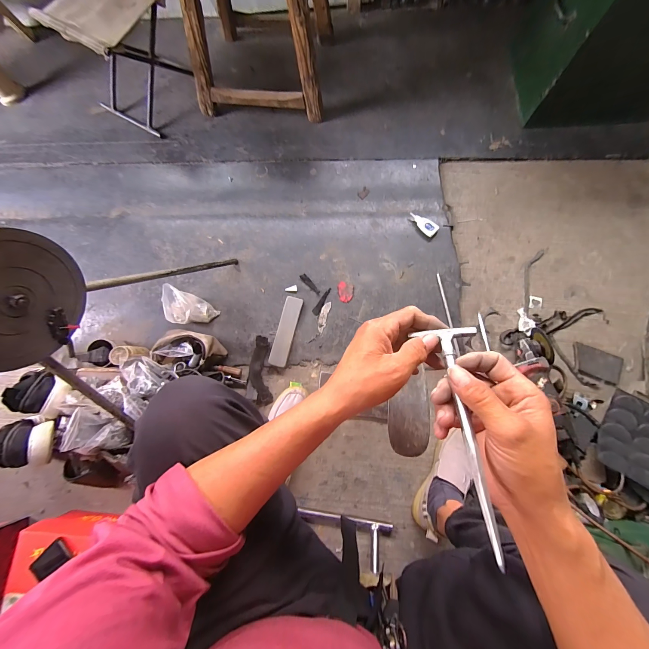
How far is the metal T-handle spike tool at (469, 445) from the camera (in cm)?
24.3
